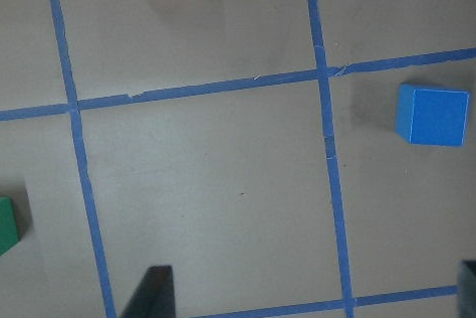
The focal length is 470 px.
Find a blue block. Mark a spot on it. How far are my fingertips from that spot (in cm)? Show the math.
Where the fingertips would meet: pixel (312, 273), depth ≈ 16.0 cm
Blue block: pixel (431, 114), depth ≈ 40.3 cm
Ahead = object depth - fingertip depth = 40.3 - 16.0 = 24.3 cm
Right of the fingertips ≈ 12.0 cm
Down from the fingertips ≈ -4.9 cm
Straight-line distance = √(ahead² + right² + down²) = √(24.3² + 12.0² + (-4.9)²) = 27.5 cm
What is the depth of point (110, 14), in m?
0.442
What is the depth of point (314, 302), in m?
0.479
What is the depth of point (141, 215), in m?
0.467
